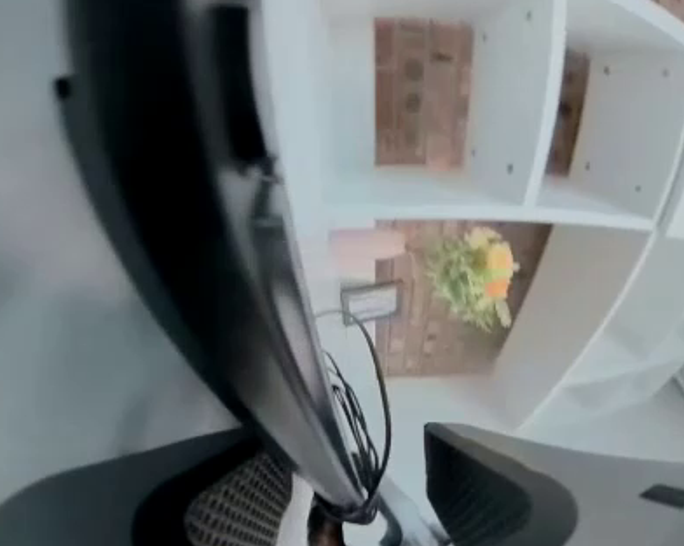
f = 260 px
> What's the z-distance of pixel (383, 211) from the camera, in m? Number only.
0.270
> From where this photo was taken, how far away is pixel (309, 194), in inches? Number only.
10.7
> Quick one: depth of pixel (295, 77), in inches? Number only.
8.3
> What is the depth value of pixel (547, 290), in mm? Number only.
525
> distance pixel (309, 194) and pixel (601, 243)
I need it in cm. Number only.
51.1
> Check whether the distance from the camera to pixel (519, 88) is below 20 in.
yes
